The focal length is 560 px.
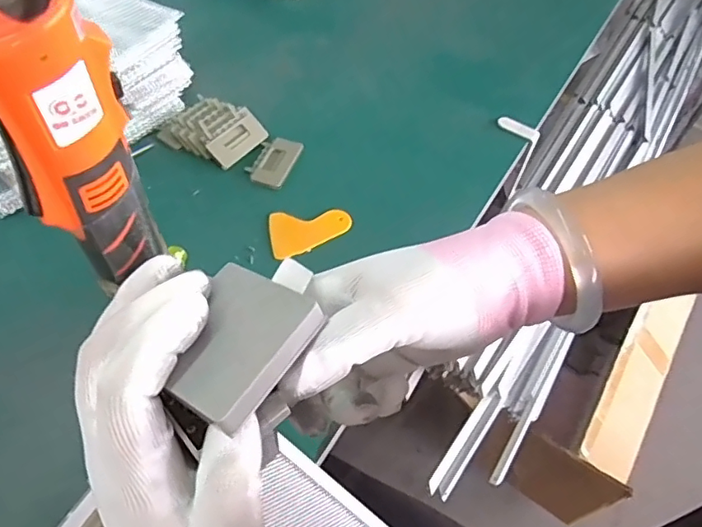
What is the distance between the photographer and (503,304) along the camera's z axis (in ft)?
0.823

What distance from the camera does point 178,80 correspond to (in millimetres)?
770

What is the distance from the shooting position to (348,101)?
2.768 feet

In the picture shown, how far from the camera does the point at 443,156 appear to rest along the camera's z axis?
789mm

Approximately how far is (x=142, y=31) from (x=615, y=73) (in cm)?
85.2

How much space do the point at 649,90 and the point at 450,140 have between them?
549 millimetres

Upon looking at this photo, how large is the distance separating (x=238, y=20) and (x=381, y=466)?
95.1 centimetres

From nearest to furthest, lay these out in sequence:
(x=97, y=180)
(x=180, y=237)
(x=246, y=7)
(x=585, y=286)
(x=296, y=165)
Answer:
1. (x=97, y=180)
2. (x=585, y=286)
3. (x=180, y=237)
4. (x=296, y=165)
5. (x=246, y=7)

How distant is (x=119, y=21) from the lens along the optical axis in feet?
2.330

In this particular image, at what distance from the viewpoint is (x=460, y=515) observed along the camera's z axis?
105.8 centimetres

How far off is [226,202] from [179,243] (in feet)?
0.268

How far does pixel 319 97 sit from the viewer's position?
0.848 metres

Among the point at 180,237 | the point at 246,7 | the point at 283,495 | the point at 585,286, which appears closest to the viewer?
the point at 585,286

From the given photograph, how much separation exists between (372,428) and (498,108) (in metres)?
0.750

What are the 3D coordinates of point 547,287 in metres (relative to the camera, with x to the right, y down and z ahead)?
(0.090, 0.011, 0.256)

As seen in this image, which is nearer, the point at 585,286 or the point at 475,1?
the point at 585,286

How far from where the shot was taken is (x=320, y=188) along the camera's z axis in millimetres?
728

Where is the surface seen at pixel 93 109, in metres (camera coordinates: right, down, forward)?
(-0.091, -0.055, 0.197)

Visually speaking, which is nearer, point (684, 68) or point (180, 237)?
point (180, 237)

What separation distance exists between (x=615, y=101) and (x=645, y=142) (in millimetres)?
92

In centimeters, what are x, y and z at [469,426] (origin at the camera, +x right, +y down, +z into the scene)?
(15.0, 20.7, 70.6)

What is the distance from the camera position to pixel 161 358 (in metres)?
0.206

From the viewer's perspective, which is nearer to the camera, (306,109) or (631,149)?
(306,109)
